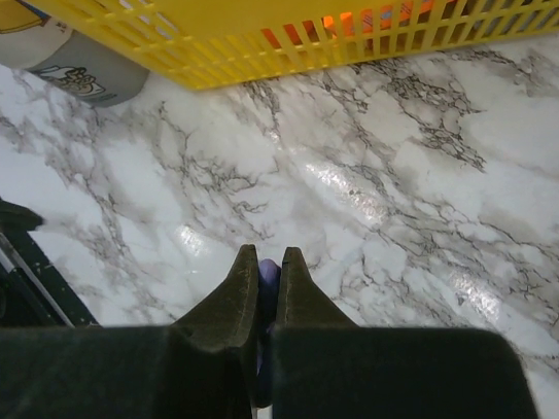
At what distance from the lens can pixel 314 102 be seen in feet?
1.34

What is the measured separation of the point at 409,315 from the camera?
1.187 feet

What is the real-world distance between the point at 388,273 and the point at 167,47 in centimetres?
27.4

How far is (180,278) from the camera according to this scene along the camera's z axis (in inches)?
16.66

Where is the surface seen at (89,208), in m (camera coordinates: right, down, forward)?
(-0.216, -0.001, 0.463)

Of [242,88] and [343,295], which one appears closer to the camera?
[343,295]

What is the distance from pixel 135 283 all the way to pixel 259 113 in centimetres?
22.4

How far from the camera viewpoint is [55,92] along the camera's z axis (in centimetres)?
49.7

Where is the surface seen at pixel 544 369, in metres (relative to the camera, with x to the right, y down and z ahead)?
(0.221, 0.133, 0.329)

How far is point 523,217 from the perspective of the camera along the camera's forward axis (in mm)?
347

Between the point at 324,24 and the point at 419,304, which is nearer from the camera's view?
the point at 324,24

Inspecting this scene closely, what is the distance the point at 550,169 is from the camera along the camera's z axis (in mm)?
346

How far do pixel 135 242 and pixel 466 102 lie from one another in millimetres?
366

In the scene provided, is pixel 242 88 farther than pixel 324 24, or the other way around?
pixel 242 88

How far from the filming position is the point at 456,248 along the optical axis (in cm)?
35.8

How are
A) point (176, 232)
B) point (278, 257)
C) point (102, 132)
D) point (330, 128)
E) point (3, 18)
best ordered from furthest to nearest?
point (102, 132)
point (176, 232)
point (330, 128)
point (3, 18)
point (278, 257)

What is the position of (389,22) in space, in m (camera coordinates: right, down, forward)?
(0.088, -0.150, 0.317)

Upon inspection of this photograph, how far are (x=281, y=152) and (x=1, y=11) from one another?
0.834 feet

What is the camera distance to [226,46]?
335 mm

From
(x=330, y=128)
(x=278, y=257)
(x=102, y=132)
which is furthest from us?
(x=102, y=132)

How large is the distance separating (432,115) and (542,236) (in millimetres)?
144

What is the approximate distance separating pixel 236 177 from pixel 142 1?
19.2cm

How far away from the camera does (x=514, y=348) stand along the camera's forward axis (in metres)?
0.34
